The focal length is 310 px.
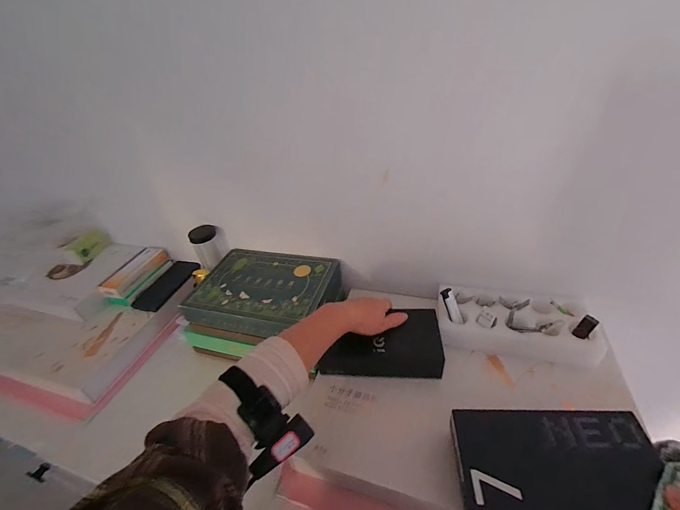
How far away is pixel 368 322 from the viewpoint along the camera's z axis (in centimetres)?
42.2

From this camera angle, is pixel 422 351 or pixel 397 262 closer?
pixel 422 351

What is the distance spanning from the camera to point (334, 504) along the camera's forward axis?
395mm

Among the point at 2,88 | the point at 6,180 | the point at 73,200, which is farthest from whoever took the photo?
the point at 73,200

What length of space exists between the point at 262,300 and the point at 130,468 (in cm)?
30.4

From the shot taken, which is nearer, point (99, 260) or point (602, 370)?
point (602, 370)

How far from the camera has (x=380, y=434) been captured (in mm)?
424

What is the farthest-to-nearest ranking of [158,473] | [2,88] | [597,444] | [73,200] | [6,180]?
[73,200] → [6,180] → [2,88] → [597,444] → [158,473]

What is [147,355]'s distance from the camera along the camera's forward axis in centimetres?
59.9

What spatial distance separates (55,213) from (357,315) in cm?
68.6

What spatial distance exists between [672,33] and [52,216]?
1527mm

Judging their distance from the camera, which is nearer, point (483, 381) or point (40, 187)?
point (483, 381)

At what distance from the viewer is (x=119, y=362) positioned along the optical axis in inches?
22.02

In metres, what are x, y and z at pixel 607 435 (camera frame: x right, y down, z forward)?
(0.271, 0.182, 0.312)

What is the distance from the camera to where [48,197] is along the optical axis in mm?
599

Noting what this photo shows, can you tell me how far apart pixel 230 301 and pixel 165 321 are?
0.209 m

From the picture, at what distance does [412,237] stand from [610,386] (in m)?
0.341

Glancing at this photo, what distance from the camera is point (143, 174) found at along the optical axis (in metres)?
0.802

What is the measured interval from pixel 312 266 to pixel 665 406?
2.255 ft

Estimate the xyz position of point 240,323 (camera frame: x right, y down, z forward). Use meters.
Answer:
(-0.158, 0.110, 0.492)

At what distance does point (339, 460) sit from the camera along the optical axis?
0.416 meters

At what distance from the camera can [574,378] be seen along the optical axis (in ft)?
1.398

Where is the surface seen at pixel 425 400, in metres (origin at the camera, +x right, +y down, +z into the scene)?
(0.120, 0.203, 0.432)
